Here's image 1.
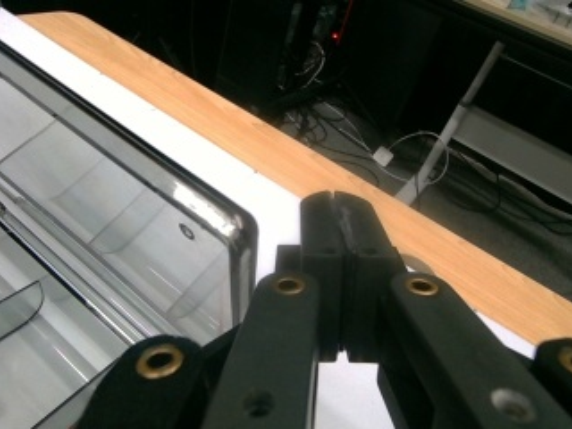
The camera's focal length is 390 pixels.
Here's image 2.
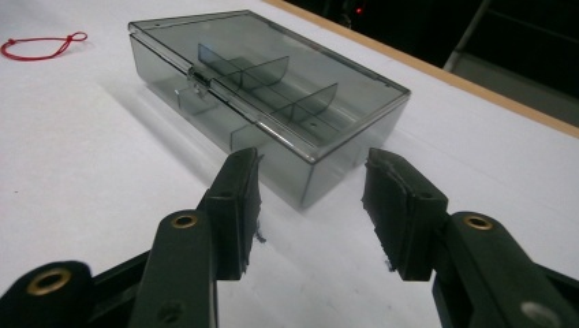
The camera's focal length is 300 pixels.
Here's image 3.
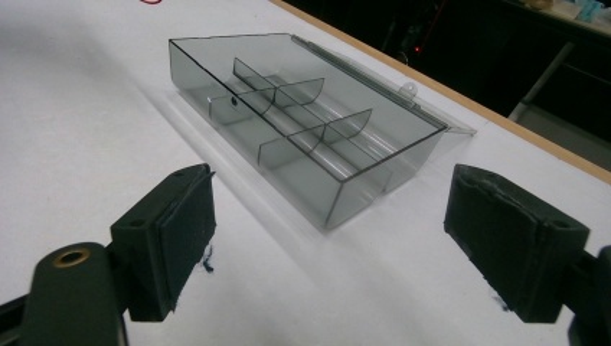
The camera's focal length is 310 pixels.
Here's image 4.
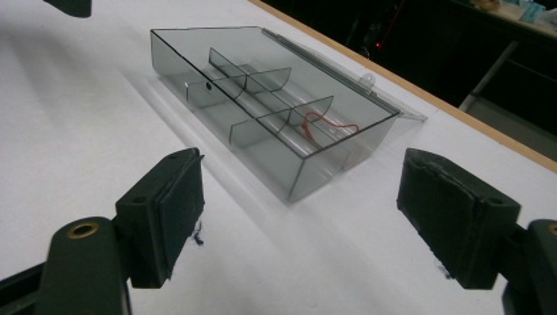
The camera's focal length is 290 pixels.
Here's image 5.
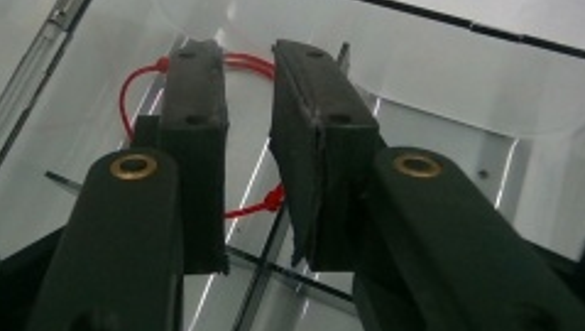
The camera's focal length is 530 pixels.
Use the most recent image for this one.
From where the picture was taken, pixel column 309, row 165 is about 0.09 m away.
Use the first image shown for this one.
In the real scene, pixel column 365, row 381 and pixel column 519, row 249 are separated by 1.51 m, point to point.
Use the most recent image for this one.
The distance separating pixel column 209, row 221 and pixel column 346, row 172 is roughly 0.02 m.
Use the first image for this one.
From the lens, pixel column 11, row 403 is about 0.17 m away.
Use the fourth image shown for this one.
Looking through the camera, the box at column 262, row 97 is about 0.28 m away.
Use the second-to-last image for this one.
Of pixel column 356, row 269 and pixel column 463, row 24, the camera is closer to pixel column 356, row 269.
